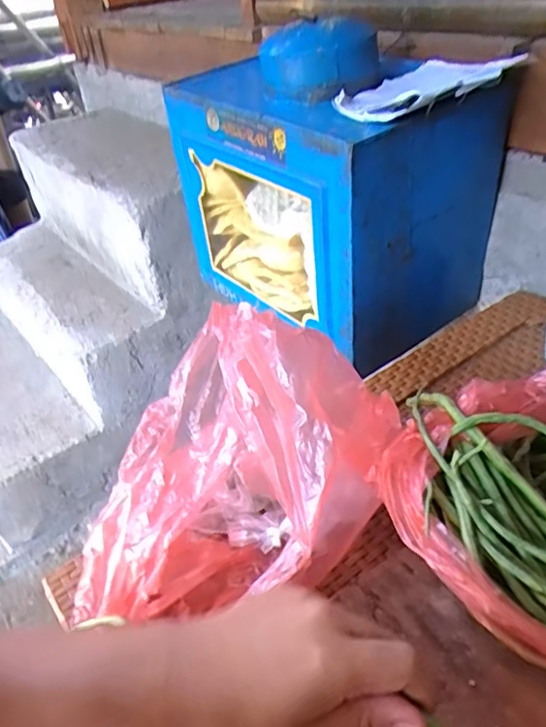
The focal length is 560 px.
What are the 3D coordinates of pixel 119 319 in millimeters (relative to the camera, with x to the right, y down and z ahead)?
(-392, -113, 1435)

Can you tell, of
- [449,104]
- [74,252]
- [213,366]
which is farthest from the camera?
[74,252]

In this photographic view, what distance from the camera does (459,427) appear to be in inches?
18.69

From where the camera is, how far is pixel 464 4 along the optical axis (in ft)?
2.830

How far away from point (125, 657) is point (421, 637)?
248 millimetres

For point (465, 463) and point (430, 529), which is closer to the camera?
point (430, 529)

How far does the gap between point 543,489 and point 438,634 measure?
170mm

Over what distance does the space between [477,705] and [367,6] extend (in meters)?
1.008

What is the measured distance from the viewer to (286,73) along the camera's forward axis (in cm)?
79.2

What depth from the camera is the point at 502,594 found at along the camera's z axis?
39.2 cm

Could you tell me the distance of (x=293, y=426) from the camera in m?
0.444

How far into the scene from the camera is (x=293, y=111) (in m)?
0.819

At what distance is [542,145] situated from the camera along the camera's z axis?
82.3cm

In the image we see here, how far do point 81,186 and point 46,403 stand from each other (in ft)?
1.877

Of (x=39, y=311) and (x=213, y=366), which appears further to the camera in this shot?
(x=39, y=311)

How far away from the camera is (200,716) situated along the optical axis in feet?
0.981

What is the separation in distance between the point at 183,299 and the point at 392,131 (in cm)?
74.5

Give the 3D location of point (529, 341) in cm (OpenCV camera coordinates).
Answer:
(37.2, -3.2, 82.6)

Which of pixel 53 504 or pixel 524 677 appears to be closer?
pixel 524 677

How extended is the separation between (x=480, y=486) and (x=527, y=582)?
0.085 metres

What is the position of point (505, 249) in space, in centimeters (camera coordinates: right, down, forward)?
(38.1, -18.7, 93.0)

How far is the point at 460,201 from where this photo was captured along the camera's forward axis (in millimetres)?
838

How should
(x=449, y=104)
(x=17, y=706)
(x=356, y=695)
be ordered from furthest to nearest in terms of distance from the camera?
(x=449, y=104) → (x=17, y=706) → (x=356, y=695)
